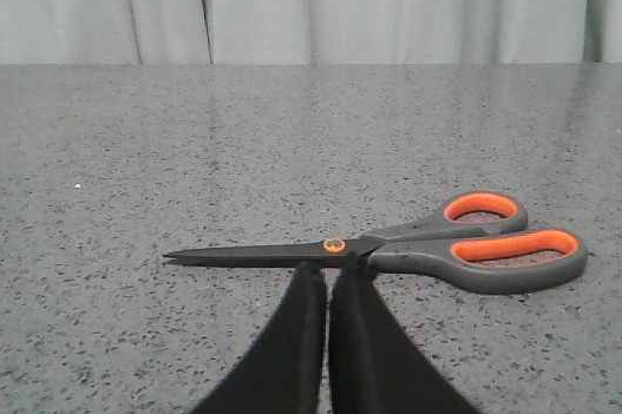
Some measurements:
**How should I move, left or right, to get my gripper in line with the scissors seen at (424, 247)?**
Right!

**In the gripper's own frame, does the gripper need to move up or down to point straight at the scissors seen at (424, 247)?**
The gripper should go down.

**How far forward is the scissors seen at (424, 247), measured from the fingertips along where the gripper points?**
About 5.7 in along the axis.

